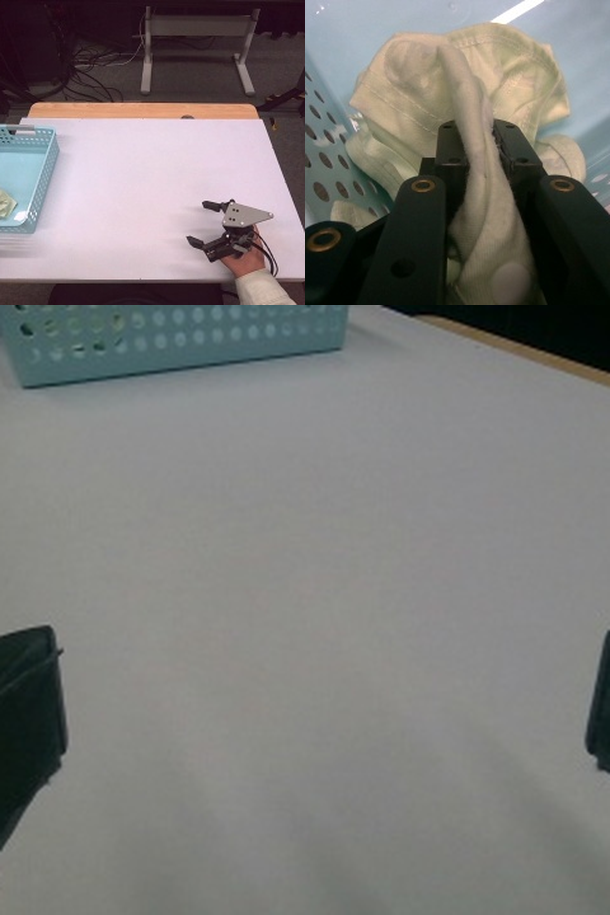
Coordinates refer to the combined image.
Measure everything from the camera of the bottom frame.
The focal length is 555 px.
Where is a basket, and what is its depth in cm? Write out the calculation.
Location: (176, 339)
Endpoints: (6, 346), (342, 346)
Span in pixels = 342 − 6 = 336 px
True span ≈ 26.6 cm
Depth = focal length × true span / span in pixels = 555 × 26.6 / 336 = 43.9 cm
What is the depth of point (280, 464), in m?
0.312
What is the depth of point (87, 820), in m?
0.145
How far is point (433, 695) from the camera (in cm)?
18.2
